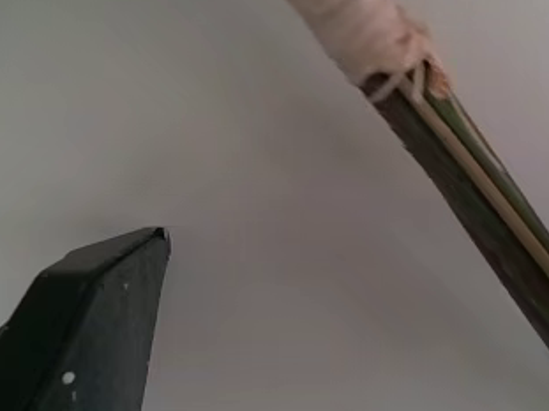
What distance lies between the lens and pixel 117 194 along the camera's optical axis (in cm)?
11.2

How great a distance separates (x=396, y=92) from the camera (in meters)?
0.095

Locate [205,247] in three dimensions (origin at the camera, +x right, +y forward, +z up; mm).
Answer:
(-11, 111, -7)

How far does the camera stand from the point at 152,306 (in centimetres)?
9.8

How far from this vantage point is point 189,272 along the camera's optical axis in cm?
11.1

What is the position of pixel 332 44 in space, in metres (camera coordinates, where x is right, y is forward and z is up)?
(0.008, 0.095, 0.022)

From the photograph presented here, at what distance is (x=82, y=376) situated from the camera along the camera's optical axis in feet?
0.238

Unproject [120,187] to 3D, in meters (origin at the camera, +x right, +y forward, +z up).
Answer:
(-0.024, 0.112, 0.003)

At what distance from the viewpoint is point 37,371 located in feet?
0.220

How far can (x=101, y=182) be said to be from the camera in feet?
0.366

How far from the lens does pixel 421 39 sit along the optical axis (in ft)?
0.311

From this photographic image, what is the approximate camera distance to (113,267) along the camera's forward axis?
0.083 metres
